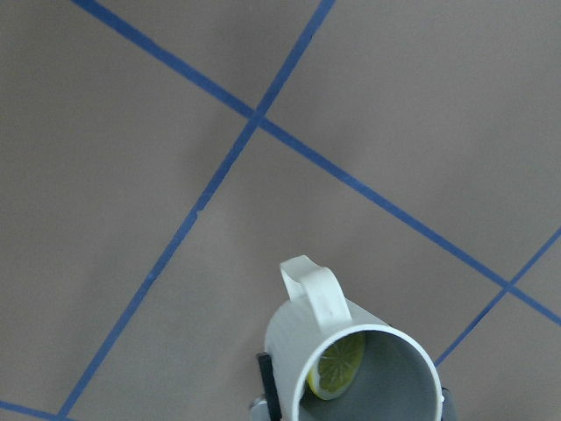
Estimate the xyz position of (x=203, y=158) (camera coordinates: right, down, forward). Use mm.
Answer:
(-69, -49, 366)

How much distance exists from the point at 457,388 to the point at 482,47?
458 millimetres

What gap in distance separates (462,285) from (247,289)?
267 mm

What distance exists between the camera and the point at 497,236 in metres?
0.480

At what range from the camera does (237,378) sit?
48.2 cm

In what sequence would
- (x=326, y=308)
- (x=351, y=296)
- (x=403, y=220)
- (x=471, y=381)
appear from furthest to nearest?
1. (x=471, y=381)
2. (x=351, y=296)
3. (x=403, y=220)
4. (x=326, y=308)

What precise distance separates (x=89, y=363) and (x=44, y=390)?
58 mm

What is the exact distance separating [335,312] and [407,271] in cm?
29.2

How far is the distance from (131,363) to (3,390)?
130 millimetres

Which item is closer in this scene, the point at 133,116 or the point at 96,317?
the point at 133,116

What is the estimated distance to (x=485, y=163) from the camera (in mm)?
433

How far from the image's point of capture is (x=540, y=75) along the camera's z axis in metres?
0.404

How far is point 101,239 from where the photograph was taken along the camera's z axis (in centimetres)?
37.6

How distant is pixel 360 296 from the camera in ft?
1.550

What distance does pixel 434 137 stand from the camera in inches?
16.04

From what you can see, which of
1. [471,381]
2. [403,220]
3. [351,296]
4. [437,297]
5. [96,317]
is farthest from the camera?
[471,381]

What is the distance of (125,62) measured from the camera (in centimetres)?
32.1

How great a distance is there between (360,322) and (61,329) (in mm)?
332

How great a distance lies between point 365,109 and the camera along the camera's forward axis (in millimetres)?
380

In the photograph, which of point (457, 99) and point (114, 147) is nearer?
point (114, 147)

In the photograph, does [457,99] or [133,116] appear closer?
[133,116]

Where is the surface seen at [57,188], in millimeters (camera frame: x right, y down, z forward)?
(-192, -21, 349)

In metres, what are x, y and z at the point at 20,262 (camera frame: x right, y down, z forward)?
(-0.236, 0.045, 0.369)
